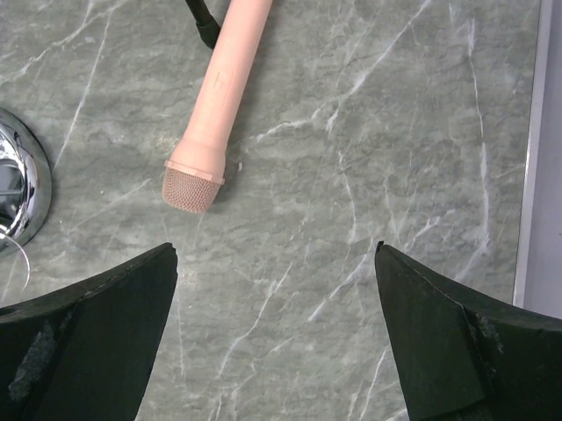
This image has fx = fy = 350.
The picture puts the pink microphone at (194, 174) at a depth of 27 cm.
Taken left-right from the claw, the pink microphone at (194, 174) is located 7 cm left.
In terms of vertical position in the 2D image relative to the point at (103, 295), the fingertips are further up.
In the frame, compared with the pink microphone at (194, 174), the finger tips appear lower.
